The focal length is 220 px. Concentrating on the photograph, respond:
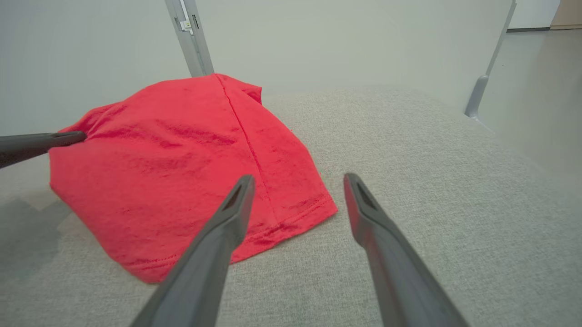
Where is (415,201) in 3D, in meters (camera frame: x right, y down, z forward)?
(0.118, 0.037, 0.211)

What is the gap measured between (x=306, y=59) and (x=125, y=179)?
0.65 m

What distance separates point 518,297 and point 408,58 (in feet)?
2.56

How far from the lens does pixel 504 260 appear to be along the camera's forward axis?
0.17 m

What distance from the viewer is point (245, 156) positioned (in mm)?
231

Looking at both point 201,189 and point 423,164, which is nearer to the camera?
point 201,189

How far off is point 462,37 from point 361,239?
0.94 meters

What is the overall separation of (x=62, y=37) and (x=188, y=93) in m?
0.67

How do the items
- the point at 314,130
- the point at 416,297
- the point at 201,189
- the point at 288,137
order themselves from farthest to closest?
the point at 314,130
the point at 288,137
the point at 201,189
the point at 416,297

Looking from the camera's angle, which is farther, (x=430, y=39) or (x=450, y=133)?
(x=430, y=39)

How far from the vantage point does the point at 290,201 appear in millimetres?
207

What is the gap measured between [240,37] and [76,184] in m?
0.62

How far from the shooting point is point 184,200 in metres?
0.20

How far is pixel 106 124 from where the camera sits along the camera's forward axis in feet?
0.78

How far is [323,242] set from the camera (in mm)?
186

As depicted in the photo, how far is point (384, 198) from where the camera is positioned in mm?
216

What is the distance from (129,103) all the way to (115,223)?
14.1cm

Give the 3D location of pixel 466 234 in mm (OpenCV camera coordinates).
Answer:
(148, 60, 184)

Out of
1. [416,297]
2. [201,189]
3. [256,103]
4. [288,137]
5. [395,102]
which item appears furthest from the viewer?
[395,102]

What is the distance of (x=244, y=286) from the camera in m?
0.17

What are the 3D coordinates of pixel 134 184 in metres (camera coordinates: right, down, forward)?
(-0.138, 0.019, 0.197)

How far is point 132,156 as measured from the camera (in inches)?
8.24
